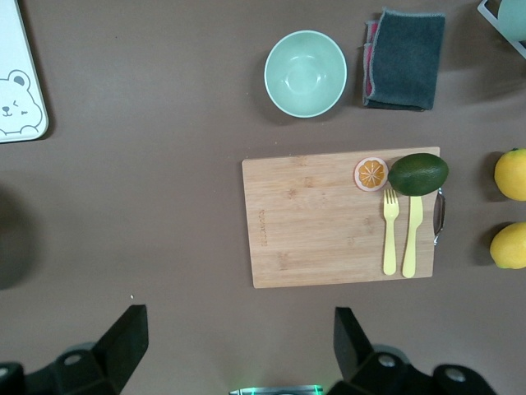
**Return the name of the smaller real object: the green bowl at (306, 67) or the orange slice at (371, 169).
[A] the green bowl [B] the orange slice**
B

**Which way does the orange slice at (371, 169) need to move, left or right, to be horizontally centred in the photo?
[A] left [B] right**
A

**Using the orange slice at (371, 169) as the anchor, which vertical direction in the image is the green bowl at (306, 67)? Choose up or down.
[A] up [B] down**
A

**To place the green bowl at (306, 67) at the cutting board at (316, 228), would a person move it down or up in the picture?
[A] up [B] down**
B

